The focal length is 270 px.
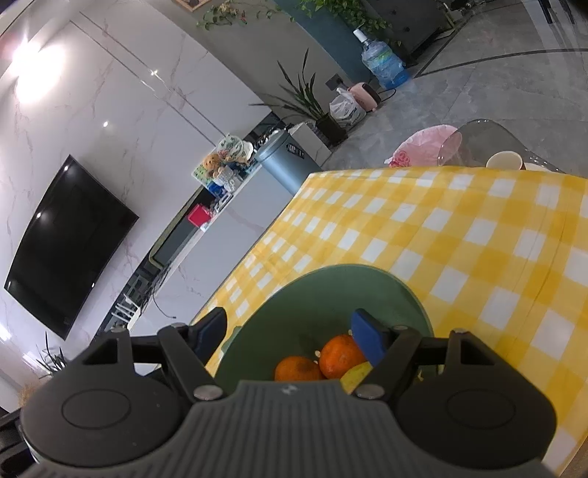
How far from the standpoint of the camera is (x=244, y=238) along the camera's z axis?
1.717 m

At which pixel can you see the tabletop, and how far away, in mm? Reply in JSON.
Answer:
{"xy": [459, 238], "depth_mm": 227}

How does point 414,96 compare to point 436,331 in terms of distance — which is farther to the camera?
point 414,96

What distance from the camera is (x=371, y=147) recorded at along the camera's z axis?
1.455m

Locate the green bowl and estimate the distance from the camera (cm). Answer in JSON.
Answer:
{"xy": [312, 305], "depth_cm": 24.1}

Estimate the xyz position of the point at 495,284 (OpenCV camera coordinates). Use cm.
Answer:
(16.1, 2.8, 17.2)

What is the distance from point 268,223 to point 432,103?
4.162 feet

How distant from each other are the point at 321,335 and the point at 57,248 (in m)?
1.972

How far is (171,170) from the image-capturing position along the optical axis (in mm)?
1676

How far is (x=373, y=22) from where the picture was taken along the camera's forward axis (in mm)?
1686

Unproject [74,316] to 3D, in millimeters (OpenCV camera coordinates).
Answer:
(-1574, 489, 1507)

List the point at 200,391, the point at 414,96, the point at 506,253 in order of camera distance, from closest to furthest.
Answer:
the point at 200,391 → the point at 506,253 → the point at 414,96

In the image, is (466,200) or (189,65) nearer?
(466,200)

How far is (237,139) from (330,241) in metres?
1.608

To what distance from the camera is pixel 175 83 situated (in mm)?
1535

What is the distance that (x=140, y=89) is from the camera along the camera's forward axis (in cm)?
144.5

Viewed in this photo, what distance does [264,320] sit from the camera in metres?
0.246

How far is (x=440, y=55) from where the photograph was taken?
1635 millimetres

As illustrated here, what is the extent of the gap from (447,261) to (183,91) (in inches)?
76.58
